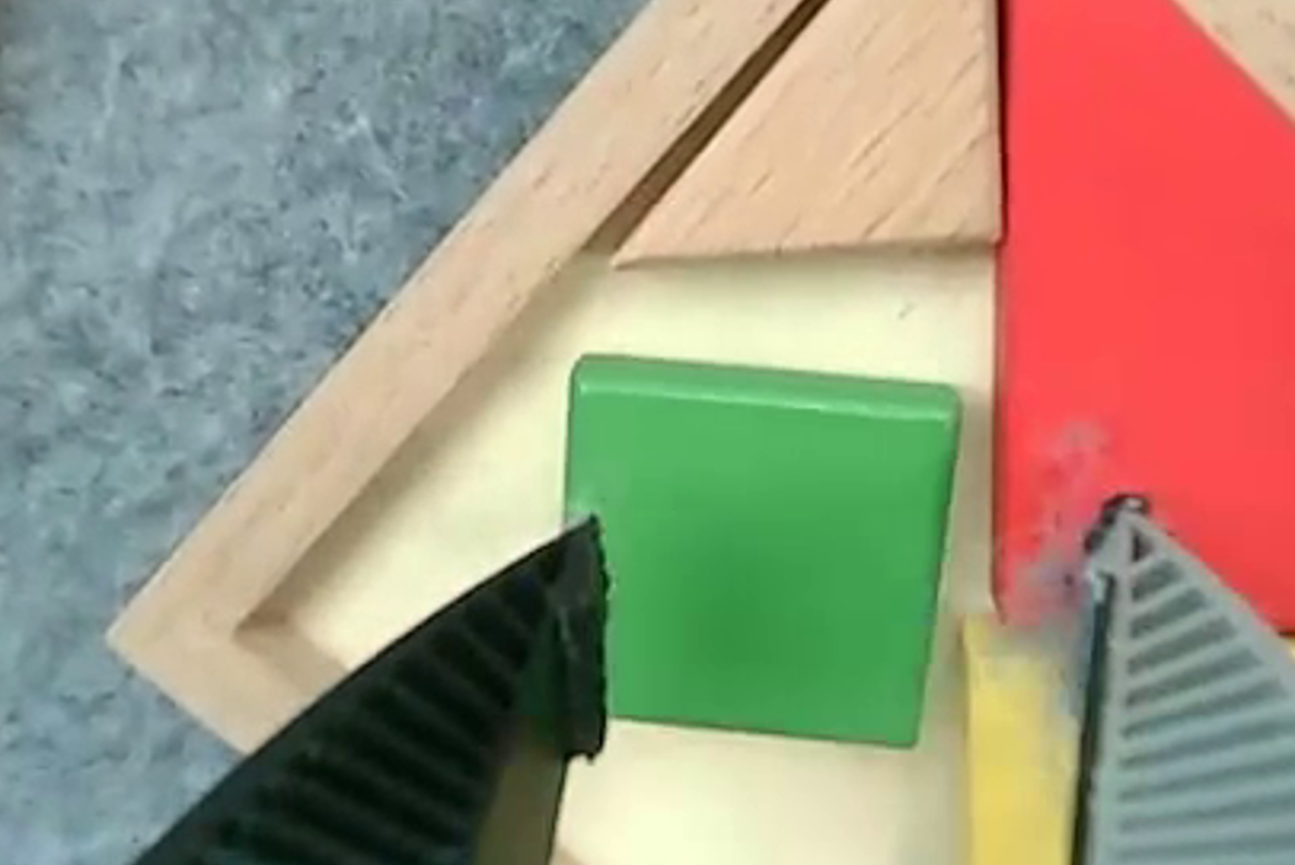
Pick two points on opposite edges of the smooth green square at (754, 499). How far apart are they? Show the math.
Real size ~ 3.6 cm
Endpoints: (732, 729), (768, 367)
Size in the image = sqrt((768 - 732)**2 + (729 - 367)**2) = 364 px
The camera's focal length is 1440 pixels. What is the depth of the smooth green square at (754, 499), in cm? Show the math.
Distance from the camera = focal length * real size / size in the image = 1440 * 3.6 / 364 = 14.2 cm
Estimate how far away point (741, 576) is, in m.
0.133
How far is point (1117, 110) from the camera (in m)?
0.120
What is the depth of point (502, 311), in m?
0.129
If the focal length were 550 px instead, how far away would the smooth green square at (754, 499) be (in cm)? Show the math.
Distance from the camera = focal length * real size / size in the image = 550 * 3.6 / 364 = 5.4 cm
